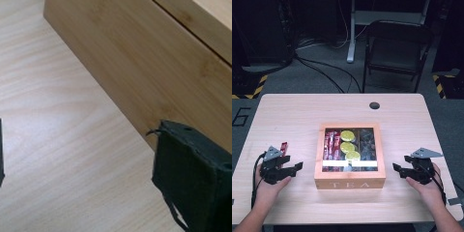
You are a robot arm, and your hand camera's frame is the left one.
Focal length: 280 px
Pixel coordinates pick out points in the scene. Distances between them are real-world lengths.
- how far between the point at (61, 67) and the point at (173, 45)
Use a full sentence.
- In the real scene, the point at (61, 67) and the point at (173, 45) are separated by 90 millimeters, point to point.
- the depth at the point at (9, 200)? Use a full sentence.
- The point at (9, 200) sits 137 millimeters from the camera.
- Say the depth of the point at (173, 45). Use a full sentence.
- The picture puts the point at (173, 45) at a depth of 150 millimeters.
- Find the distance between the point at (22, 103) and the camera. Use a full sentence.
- From the lens, the point at (22, 103) is about 177 millimeters away.
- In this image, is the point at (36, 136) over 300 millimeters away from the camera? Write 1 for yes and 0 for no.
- 0
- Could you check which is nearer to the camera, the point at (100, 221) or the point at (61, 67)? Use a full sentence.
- Between the point at (100, 221) and the point at (61, 67), the one that comes first in depth is the point at (100, 221).
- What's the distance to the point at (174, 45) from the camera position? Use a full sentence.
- The point at (174, 45) has a depth from the camera of 150 millimeters.
